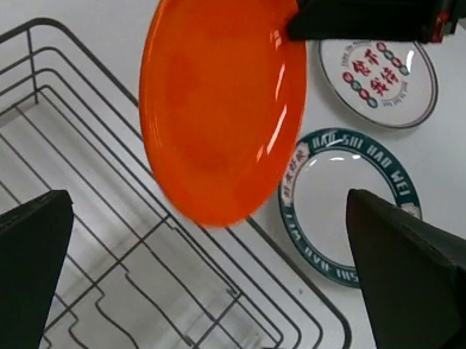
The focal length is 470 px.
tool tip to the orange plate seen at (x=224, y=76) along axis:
11.6 cm
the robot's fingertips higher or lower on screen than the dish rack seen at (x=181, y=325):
higher
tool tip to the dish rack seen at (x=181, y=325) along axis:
7.2 cm
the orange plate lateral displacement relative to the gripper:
0.7 cm to the right
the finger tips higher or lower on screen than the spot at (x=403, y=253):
higher
